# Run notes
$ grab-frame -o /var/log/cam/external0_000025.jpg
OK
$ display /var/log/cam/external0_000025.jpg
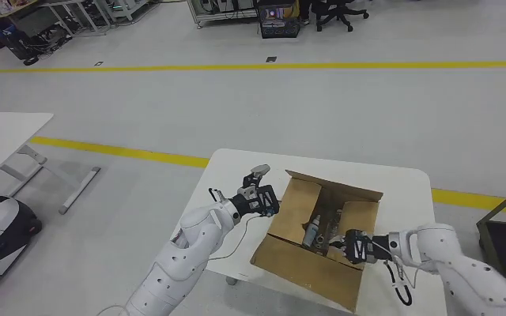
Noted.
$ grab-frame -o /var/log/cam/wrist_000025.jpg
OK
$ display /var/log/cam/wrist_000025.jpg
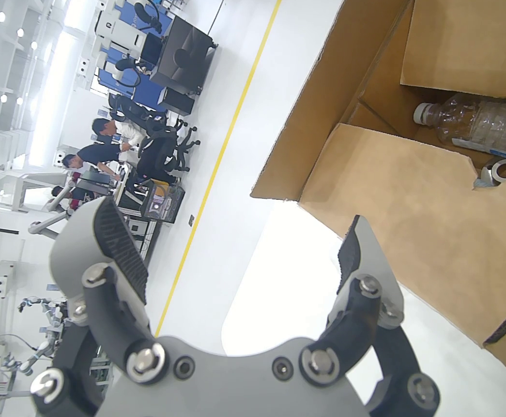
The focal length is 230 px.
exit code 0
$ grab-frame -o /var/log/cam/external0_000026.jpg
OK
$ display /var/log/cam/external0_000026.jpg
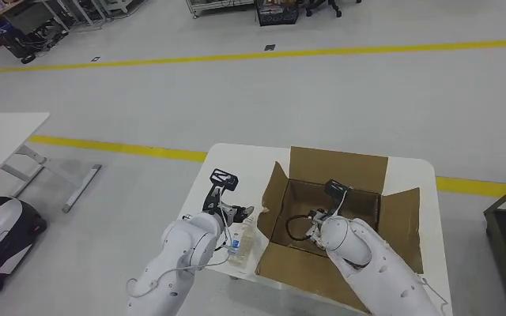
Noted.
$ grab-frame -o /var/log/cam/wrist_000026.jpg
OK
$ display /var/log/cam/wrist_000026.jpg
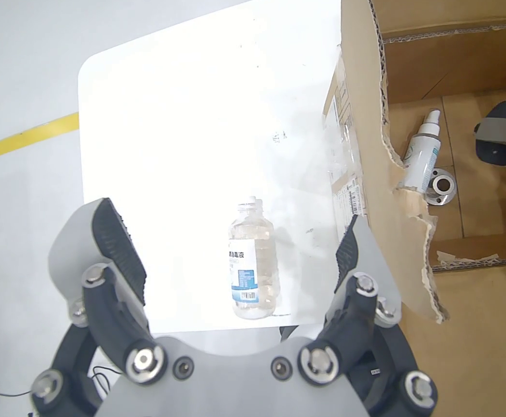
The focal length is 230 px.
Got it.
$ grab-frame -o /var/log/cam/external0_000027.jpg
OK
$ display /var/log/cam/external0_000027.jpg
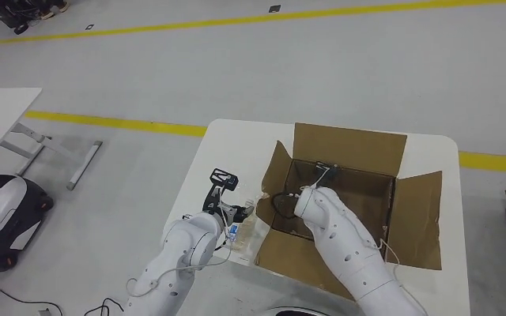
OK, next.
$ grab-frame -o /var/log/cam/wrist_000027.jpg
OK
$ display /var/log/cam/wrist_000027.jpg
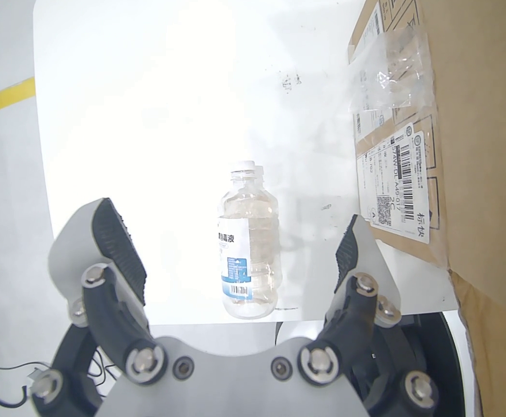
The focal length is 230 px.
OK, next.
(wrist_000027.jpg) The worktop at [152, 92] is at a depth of 1 ft.
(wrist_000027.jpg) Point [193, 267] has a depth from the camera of 1 ft.
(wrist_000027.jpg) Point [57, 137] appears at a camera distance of 1 ft.
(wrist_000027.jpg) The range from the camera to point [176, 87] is 1 ft.
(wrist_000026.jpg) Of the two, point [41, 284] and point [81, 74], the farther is point [41, 284].
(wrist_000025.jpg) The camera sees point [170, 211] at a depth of 10 ft.
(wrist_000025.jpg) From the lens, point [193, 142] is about 9 ft away.
